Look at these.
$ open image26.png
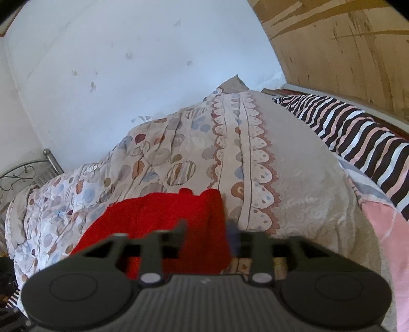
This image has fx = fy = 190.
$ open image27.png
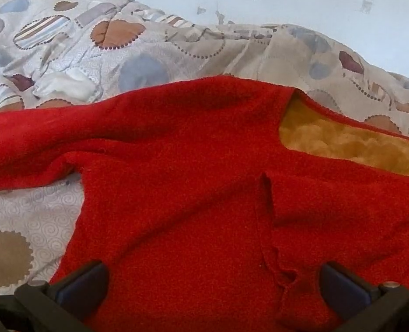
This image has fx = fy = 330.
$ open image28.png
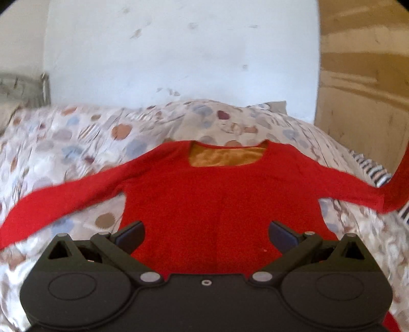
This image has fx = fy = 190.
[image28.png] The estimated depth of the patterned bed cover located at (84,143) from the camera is 46.1 cm.
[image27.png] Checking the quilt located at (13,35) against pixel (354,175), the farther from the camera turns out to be the quilt located at (13,35).
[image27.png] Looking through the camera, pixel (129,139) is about 21.8 cm away.
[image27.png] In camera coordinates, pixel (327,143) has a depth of 26.7 cm.
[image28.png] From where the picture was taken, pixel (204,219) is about 27.5 cm away.
